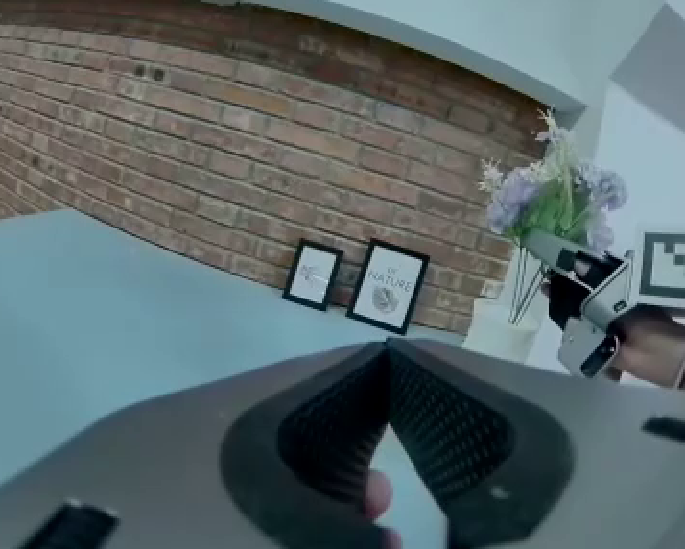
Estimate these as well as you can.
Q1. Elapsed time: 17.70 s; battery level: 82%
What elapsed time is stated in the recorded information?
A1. The stated elapsed time is 17.70 s.

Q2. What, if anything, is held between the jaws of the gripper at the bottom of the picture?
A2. No object

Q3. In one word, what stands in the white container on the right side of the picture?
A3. Flowers

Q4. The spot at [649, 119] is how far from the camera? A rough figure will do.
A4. About 39 cm.

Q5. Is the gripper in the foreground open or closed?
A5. The gripper appears to be closed, with the tips of its jaws meeting.

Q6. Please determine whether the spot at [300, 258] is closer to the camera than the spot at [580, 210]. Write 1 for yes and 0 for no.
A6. 0

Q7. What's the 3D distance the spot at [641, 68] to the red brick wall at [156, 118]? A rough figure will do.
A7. About 121 cm.

